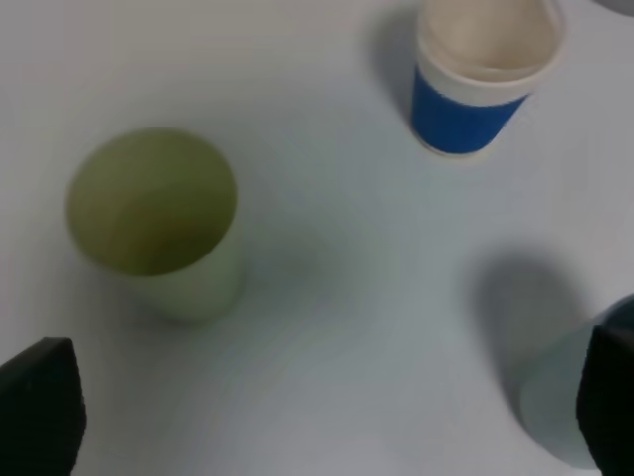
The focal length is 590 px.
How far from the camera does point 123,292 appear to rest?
13.33 inches

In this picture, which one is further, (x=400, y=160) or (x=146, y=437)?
(x=400, y=160)

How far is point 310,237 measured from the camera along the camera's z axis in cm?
35.7

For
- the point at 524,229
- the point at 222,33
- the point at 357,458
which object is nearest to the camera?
the point at 357,458

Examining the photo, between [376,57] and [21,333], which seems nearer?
[21,333]

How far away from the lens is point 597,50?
1.399 feet

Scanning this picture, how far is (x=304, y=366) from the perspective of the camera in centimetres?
32.0

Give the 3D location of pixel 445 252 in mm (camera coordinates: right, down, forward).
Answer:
(77, 6, 353)

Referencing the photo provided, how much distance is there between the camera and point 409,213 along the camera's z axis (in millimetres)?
365

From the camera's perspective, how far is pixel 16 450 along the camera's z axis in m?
0.10

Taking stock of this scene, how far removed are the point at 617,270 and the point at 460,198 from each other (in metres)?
0.10

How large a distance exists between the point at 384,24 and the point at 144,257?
0.24 metres

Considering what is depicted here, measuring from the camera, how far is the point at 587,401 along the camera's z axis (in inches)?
4.69

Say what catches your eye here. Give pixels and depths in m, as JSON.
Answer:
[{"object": "pale teal cup", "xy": [565, 407], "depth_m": 0.259}, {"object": "blue-banded cup", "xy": [482, 84], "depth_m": 0.299}]

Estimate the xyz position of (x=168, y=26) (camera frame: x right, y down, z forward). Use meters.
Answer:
(-0.105, -0.155, 0.433)

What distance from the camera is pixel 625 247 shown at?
35.7cm

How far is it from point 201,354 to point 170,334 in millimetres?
21

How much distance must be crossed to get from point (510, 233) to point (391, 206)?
0.07m
